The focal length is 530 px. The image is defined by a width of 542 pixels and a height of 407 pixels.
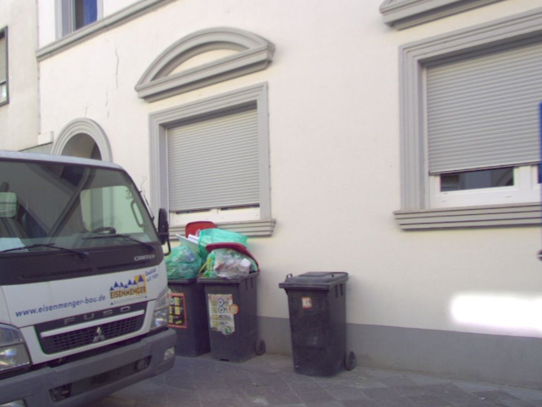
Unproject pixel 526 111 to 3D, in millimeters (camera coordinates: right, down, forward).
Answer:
(2354, -818, 5436)

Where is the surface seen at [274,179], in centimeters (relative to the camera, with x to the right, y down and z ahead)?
(2, -28, 667)

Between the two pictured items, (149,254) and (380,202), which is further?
(380,202)

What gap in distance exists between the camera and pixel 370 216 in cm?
598

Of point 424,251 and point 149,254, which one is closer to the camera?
point 149,254

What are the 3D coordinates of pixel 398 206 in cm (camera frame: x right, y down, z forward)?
(131, 4, 583)

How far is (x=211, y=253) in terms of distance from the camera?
635 cm

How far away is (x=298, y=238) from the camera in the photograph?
6433mm

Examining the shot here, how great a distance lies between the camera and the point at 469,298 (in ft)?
17.6

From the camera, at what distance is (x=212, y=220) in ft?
23.0

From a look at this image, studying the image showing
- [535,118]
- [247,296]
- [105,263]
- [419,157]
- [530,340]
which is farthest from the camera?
[247,296]

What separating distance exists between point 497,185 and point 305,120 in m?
2.15

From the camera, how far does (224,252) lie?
621cm

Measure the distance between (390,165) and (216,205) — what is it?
2.54 meters

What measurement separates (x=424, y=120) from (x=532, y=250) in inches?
63.8

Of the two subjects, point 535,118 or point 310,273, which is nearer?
point 535,118

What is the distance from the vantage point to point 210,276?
6241 millimetres

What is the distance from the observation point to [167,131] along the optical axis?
26.2 ft

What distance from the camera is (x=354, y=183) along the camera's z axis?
611 centimetres

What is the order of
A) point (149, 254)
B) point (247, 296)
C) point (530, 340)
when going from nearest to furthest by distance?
point (149, 254), point (530, 340), point (247, 296)

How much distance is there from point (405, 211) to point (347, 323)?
1308mm

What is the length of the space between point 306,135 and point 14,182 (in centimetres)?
335

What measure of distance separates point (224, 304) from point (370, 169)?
7.20 feet
